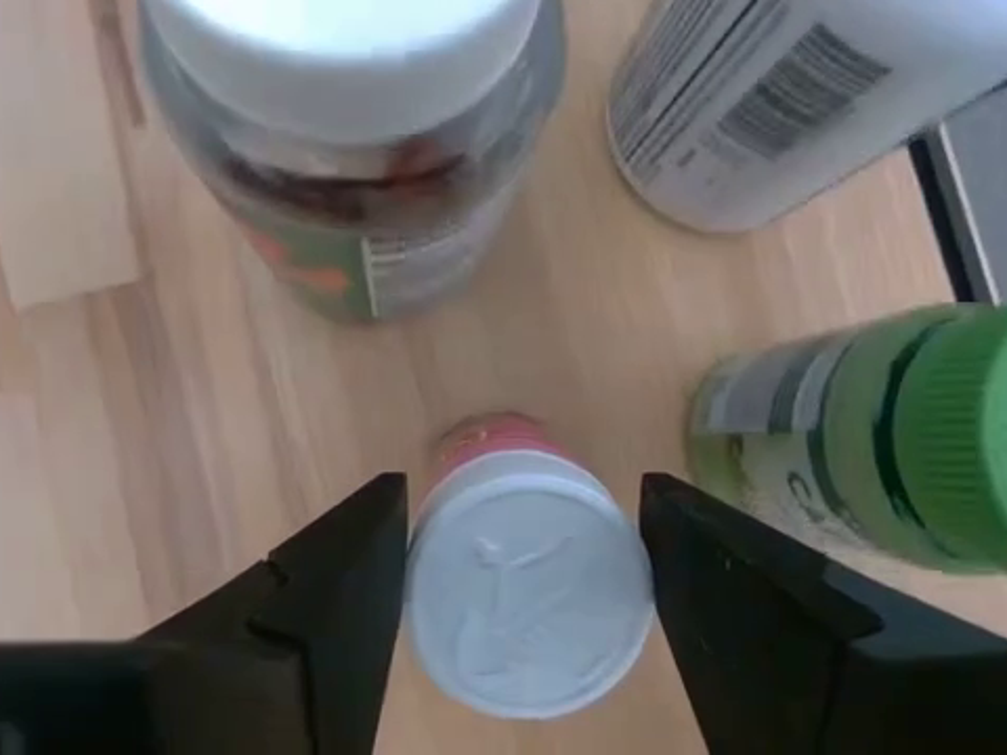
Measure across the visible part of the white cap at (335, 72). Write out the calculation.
Actual size ≈ 3.7 cm
Opposite edges: (187, 72), (504, 72)
Size in pixels = 504 − 187 = 317 px
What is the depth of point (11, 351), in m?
0.22
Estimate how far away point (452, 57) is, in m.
0.07
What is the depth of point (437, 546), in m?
0.10
